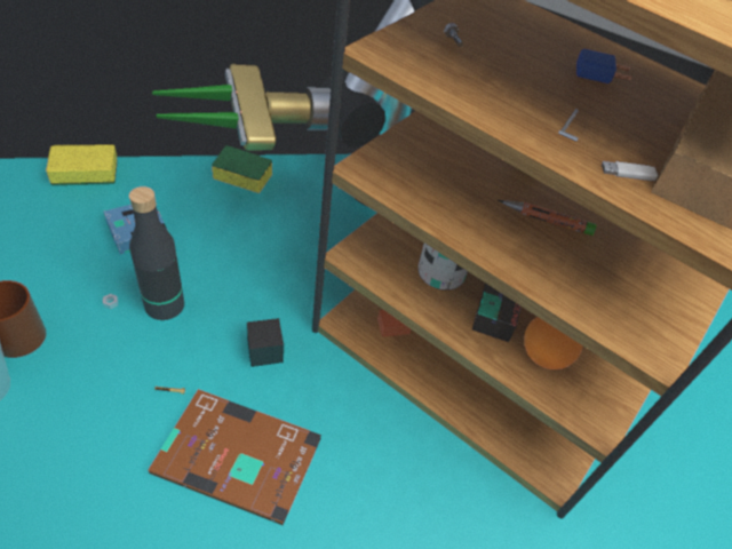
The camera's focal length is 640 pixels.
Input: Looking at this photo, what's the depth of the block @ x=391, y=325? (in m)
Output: 0.978 meters
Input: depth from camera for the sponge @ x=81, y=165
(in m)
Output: 1.138 meters
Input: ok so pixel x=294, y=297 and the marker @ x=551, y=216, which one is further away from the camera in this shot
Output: pixel x=294, y=297
